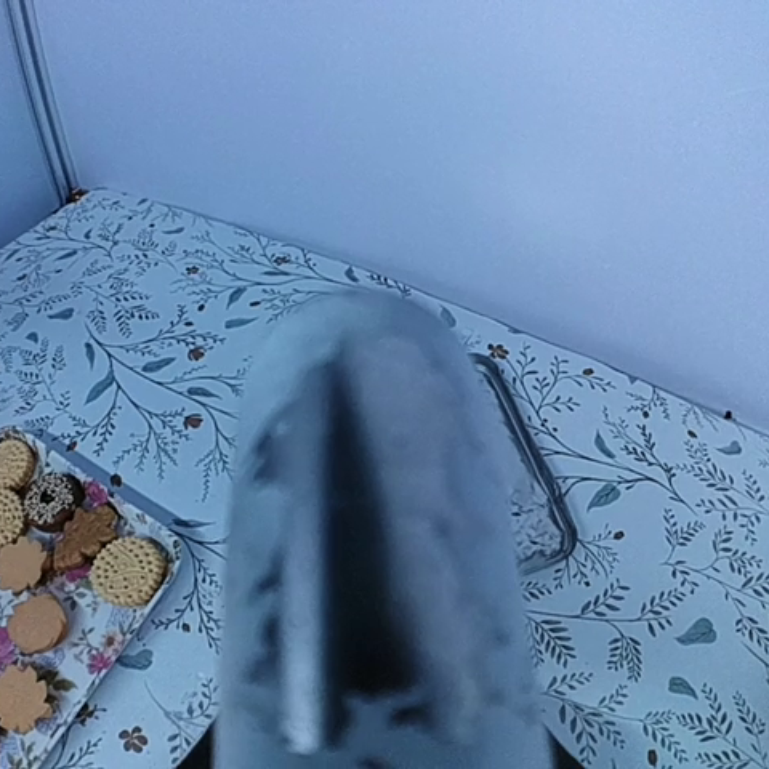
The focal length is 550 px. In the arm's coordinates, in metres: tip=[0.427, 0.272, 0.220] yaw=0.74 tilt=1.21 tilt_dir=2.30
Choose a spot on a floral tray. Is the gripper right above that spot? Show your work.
Floral tray: pixel (101, 628)
Going straight down, the gripper lands at: (372, 755)
Gap right in the image ≈ -0.165 m
Gap up in the image ≈ 0.064 m
Image right, in the arm's axes = (cos(yaw), sin(yaw)) = (cos(0.74), sin(0.74)) = (0.738, 0.674)
Image up, in the arm's axes = (-sin(yaw), cos(yaw)) = (-0.674, 0.738)
Move = gap right × image right + gap up × image up = -0.165 × (0.738, 0.674) + 0.064 × (-0.674, 0.738) = (-0.165, -0.064) m
Goal = tip + move = (0.427, 0.272) + (-0.165, -0.064) = (0.262, 0.208) m
Distance to move = √((-0.165)² + (-0.064)²) = 0.177 m
Lined up (within 0.02 m)? 0.177 ≥ 0.02, so no
